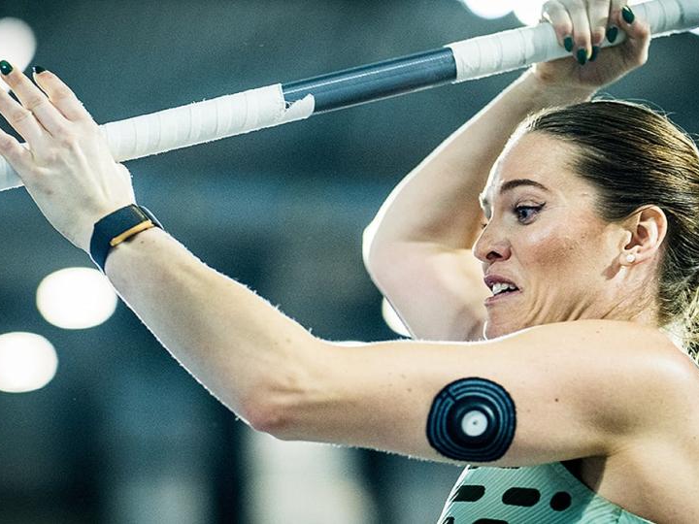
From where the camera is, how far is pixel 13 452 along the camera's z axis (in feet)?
32.3

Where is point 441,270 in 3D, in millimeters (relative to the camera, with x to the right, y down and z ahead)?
(184, 17, 4959)

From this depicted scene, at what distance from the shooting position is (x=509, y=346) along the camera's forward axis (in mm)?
3478

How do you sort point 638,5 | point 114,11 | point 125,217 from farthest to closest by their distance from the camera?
point 114,11 → point 638,5 → point 125,217

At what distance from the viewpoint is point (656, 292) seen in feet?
13.8

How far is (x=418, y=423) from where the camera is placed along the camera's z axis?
3.30 m

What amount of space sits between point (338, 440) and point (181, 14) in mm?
5704

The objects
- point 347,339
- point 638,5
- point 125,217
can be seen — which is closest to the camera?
point 125,217

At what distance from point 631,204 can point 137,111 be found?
5123 mm

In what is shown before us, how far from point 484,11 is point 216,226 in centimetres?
143

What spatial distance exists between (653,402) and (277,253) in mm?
6506

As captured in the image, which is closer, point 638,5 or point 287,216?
point 638,5

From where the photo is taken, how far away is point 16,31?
28.1ft

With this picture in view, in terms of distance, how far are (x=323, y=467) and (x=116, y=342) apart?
118 cm

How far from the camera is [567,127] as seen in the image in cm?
421

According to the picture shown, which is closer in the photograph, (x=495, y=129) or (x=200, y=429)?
(x=495, y=129)

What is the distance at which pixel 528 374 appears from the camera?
11.2ft

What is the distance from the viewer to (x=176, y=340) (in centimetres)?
331

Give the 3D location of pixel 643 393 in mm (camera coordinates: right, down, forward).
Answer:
(421, 189, 3538)

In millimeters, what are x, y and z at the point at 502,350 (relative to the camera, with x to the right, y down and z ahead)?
(214, 124, 3457)

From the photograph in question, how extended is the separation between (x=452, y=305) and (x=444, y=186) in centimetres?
33

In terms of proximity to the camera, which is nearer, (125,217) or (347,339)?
(125,217)

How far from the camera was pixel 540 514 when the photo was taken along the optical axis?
3.67 m
